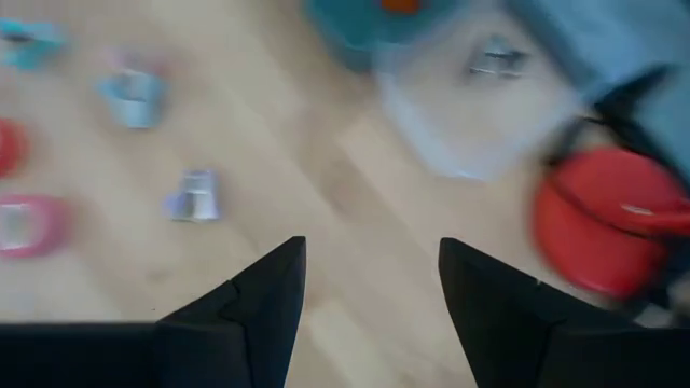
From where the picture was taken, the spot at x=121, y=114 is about 36 cm away.
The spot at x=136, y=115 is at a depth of 35 cm.
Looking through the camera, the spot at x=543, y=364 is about 6 cm away.
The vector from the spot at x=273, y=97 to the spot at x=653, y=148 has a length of 40 cm.
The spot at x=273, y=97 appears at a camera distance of 37 cm.
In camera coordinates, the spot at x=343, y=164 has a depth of 37 cm.
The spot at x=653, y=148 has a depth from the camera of 35 cm.
